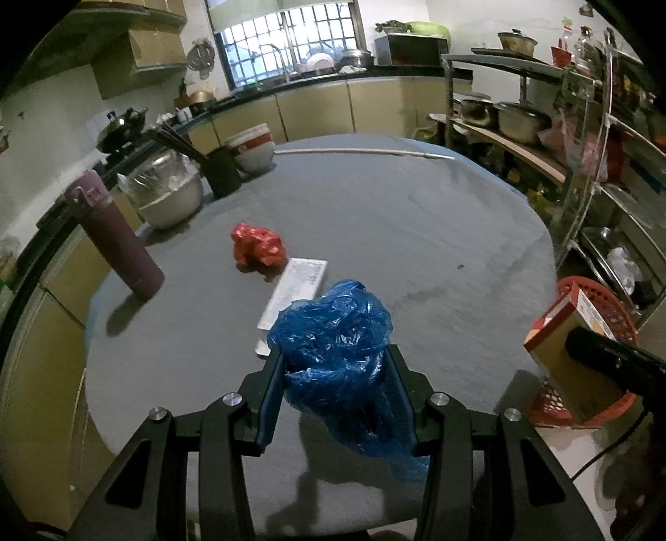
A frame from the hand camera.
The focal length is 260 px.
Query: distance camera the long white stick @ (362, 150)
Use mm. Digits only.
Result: 540
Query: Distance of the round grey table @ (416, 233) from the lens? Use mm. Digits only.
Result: 320
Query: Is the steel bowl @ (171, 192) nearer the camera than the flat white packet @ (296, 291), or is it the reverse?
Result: flat white packet
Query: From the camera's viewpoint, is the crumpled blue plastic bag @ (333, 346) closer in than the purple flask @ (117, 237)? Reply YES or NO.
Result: YES
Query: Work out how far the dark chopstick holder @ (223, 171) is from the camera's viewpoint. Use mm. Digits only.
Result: 483
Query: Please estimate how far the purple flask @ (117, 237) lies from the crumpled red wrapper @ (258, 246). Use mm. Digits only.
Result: 215
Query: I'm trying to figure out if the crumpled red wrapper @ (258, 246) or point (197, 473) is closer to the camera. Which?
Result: point (197, 473)
